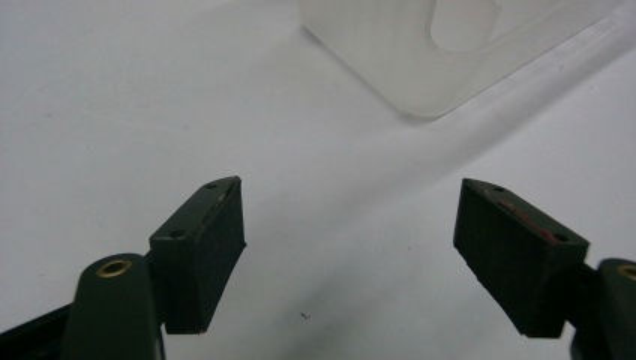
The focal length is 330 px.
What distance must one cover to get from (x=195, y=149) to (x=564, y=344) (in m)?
0.180

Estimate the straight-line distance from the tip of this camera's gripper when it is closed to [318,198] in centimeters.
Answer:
4.8

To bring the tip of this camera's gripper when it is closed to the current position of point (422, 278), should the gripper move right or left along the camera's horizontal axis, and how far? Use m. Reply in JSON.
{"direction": "right", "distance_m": 0.035}

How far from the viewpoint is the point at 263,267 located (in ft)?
0.467

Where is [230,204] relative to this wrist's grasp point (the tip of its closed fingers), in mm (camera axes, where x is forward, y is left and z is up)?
(-25, 34, 1)

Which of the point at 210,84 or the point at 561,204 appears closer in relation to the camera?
the point at 561,204

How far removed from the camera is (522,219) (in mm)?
74

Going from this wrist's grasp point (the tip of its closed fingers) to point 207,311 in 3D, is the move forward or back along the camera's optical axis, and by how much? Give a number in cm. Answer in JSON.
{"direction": "back", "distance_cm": 3.9}

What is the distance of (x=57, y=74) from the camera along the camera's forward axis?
0.686 feet

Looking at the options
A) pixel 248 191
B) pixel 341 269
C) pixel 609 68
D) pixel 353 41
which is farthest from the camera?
pixel 609 68

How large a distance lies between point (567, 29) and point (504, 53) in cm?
8.0

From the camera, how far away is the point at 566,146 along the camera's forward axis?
0.178 metres

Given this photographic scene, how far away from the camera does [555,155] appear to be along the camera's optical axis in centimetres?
17.4

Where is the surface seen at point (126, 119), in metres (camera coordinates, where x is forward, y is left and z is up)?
(0.189, 0.112, 0.036)

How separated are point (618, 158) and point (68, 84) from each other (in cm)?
32.4

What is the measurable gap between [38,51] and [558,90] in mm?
343

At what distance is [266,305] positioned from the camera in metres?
0.134

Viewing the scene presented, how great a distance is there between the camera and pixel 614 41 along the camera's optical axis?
0.227 m

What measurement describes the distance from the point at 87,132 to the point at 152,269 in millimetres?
157

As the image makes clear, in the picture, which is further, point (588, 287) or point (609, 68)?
point (609, 68)

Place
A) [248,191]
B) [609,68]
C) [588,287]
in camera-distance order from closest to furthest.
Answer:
[588,287], [248,191], [609,68]

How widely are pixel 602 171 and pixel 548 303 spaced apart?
5.67 inches

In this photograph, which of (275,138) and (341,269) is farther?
(275,138)

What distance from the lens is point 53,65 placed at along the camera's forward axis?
0.214 m

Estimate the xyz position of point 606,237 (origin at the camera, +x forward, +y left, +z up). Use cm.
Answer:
(14.9, -13.3, -2.7)

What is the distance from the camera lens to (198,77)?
0.208m

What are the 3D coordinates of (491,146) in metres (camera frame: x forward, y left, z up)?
(0.178, -0.095, 0.019)
